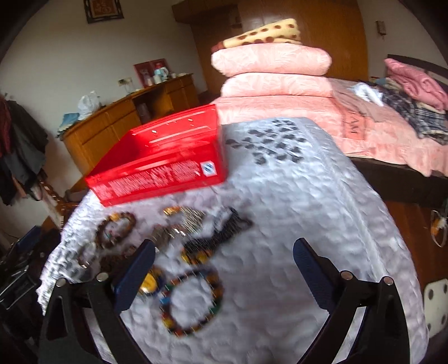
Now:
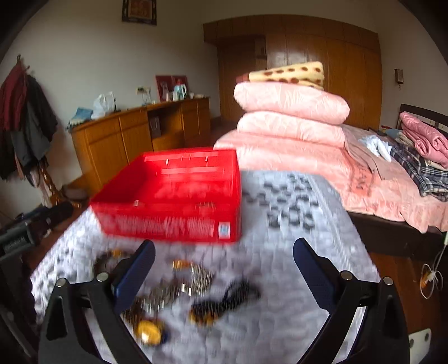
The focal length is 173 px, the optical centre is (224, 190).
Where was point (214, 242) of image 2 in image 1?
[202, 187]
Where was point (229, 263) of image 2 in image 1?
[219, 201]
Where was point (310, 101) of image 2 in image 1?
[289, 56]
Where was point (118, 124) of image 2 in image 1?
[106, 118]
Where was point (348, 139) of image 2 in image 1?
[335, 87]
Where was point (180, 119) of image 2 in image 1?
[167, 101]
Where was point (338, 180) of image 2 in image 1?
[330, 127]
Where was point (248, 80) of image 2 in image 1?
[223, 47]
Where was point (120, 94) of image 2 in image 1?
[103, 91]
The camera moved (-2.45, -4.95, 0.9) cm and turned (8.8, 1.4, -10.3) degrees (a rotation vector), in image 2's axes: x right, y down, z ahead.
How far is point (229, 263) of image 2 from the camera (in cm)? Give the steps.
Same point in image 1: (219, 201)
Lens distortion: too large to triangulate
Depth ≈ 21.0 cm
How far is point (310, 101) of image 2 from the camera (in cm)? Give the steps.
Same point in image 1: (289, 56)
Lens distortion: too large to triangulate
Depth ≈ 70.9 cm
